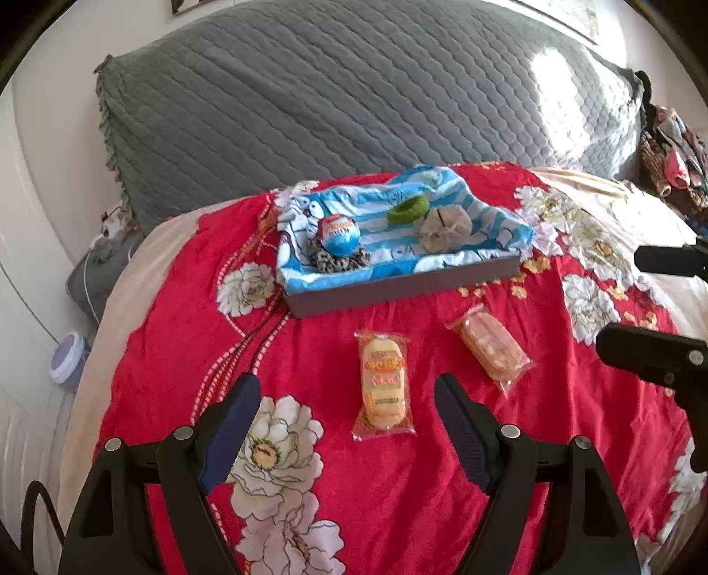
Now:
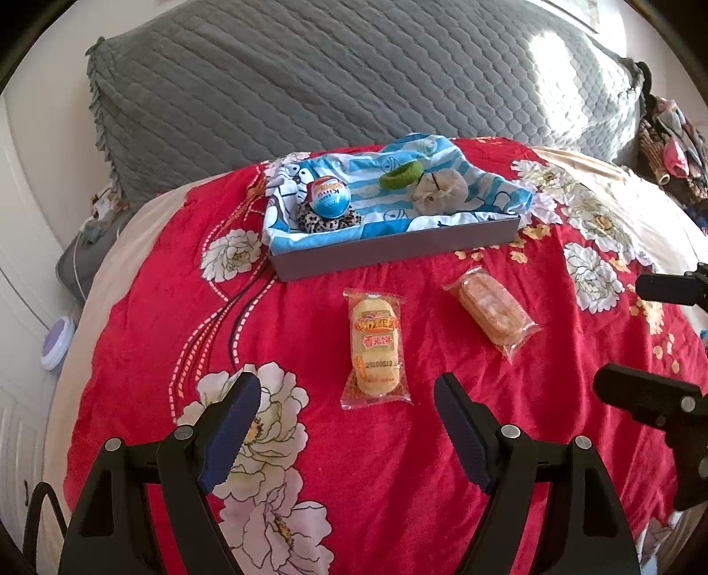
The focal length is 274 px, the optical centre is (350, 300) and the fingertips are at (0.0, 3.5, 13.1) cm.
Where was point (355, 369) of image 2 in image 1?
[365, 404]
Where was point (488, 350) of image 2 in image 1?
[487, 385]
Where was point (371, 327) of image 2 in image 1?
[380, 366]
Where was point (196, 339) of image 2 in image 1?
[216, 372]
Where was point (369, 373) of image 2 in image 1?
[378, 408]
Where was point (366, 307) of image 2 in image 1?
[375, 347]
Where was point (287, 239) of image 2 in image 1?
[301, 281]
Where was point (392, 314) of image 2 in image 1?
[399, 354]
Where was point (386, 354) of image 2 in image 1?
[393, 391]
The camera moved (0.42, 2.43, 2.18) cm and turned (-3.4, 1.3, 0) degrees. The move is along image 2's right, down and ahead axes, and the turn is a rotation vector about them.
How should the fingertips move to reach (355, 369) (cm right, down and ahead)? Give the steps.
Same point in image 1: (365, 404)
Lens distortion: too large to triangulate
Depth: about 21.2 cm
Right of the camera = (x - centre x) * depth / focal length = (355 - 350) * 21.2 / 274 = 0.4 cm
Down from the camera = (y - centre y) * depth / focal length = (369 - 300) * 21.2 / 274 = 5.3 cm
Offset = (right, down, depth) - fingertips = (0.4, 5.3, 21.2) - (0.0, 3.5, 13.1) = (0.4, 1.8, 8.1) cm
If I closed now, would that point be between the fingertips? no
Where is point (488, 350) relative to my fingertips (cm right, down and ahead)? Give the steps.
Same point in image 1: (487, 385)
Lens distortion: too large to triangulate
Depth: about 22.1 cm
Right of the camera: about 12.4 cm
Down from the camera: about 4.5 cm
Offset = (right, down, depth) - fingertips = (12.4, 4.5, 22.1) - (0.0, 3.5, 13.1) = (12.4, 1.0, 9.0) cm
If I closed now, would that point be between the fingertips? no
